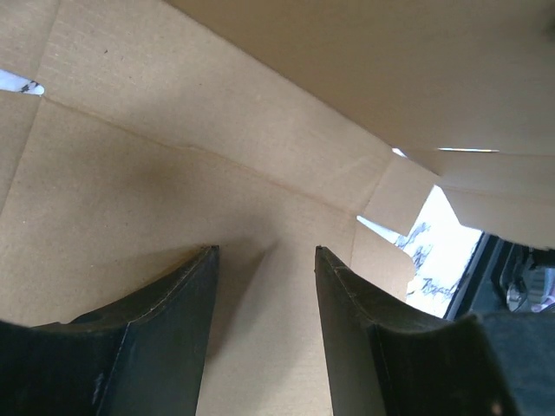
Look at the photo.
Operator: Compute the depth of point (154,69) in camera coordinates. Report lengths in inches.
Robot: 5.4
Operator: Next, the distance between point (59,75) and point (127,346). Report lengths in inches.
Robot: 4.2
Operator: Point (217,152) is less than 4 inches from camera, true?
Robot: No.
